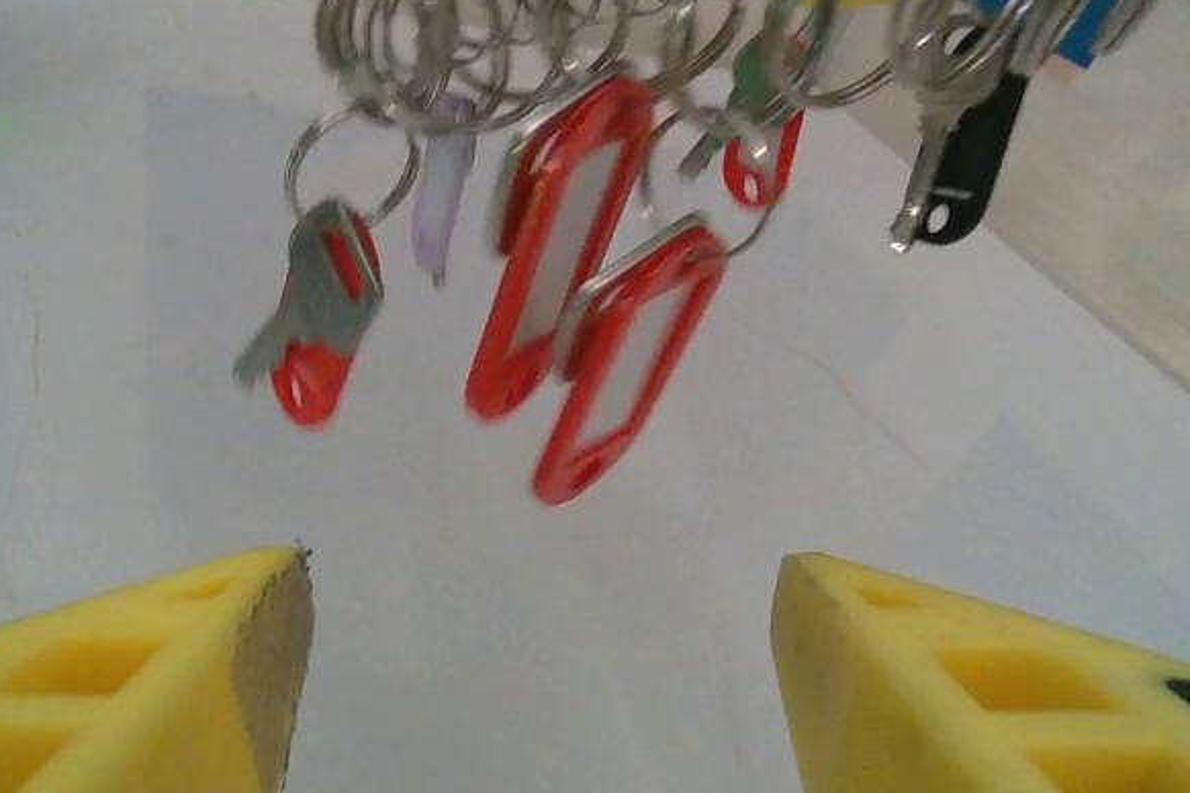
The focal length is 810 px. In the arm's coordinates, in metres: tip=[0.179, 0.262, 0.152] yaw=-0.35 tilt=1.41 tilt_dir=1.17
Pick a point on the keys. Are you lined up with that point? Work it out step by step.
Keys: at (555, 244)
Spot straight below the gripper: below the image
Gap right in the image ≈ -0.009 m
Gap up in the image ≈ 0.020 m
Image right, in the arm's axes = (cos(yaw), sin(yaw)) = (cos(-0.35), sin(-0.35)) = (0.939, -0.343)
Image up, in the arm's axes = (-sin(yaw), cos(yaw)) = (0.343, 0.939)
Move = gap right × image right + gap up × image up = -0.009 × (0.939, -0.343) + 0.020 × (0.343, 0.939) = (-0.002, 0.022) m
Target = tip + move = (0.179, 0.262) + (-0.002, 0.022) = (0.177, 0.284) m
Length of the move = √((-0.002)² + 0.022²) = 0.022 m
Lined up (within 0.02 m)? 0.022 ≥ 0.02, so no
